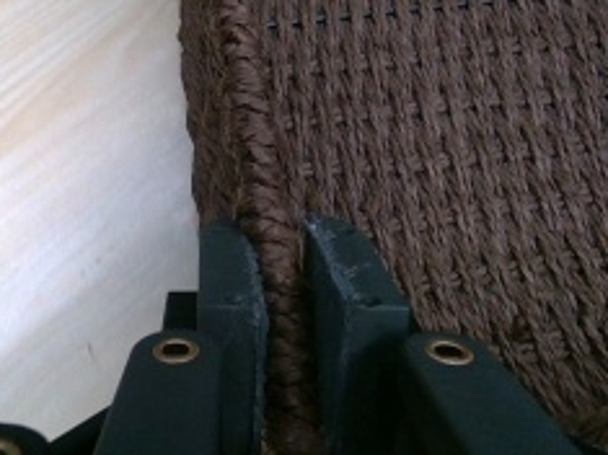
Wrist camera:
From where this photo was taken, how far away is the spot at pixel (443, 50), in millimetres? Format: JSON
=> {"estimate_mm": 244}
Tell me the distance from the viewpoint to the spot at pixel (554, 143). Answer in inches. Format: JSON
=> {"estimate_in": 9}
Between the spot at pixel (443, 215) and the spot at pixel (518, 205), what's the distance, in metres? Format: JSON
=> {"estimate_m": 0.03}
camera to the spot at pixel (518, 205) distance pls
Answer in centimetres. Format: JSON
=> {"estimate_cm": 23}
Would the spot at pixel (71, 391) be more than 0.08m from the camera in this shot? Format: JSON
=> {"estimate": true}
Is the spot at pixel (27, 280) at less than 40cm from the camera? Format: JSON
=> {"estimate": true}
